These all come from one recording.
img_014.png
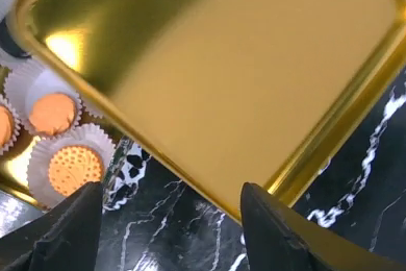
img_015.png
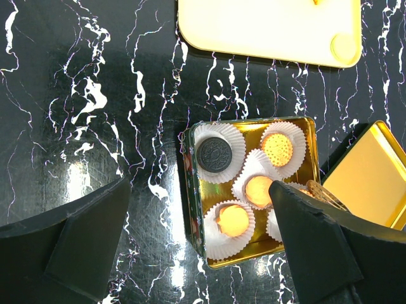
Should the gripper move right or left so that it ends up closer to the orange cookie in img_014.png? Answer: left
